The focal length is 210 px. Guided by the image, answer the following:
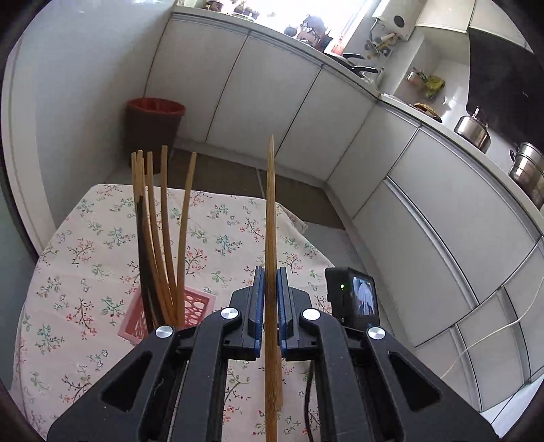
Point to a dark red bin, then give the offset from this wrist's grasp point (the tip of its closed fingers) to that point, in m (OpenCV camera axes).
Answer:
(155, 126), offset (-0.451, -0.407, 0.527)

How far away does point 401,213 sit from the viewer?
2.595 ft

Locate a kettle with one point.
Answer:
[473,129]

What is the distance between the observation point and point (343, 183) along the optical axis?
1.201m

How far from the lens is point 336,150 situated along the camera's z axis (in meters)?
1.189

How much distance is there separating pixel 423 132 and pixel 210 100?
101.8 centimetres

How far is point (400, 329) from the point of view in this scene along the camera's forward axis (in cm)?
67.5

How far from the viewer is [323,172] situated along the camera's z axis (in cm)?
130.0

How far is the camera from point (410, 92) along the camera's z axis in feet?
3.584

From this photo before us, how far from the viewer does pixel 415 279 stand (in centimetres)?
67.1

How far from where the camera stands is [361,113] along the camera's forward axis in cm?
102.5

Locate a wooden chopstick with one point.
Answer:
(271,211)

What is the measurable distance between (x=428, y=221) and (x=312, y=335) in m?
0.845

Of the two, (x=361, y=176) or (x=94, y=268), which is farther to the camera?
(x=361, y=176)

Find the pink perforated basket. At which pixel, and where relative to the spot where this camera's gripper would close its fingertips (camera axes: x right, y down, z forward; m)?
(201, 304), offset (-0.074, 0.051, 0.068)

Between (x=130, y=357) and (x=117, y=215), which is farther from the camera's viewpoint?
(x=117, y=215)

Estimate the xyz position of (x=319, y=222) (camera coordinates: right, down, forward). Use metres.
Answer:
(0.254, 0.000, 1.101)

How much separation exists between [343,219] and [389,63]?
4.529ft

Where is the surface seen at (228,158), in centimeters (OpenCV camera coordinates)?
(-24.8, -36.6, 113.5)

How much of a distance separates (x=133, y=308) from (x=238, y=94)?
101.6 centimetres

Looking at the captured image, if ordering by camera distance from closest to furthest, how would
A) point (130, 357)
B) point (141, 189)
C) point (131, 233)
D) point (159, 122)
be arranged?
point (130, 357), point (141, 189), point (131, 233), point (159, 122)
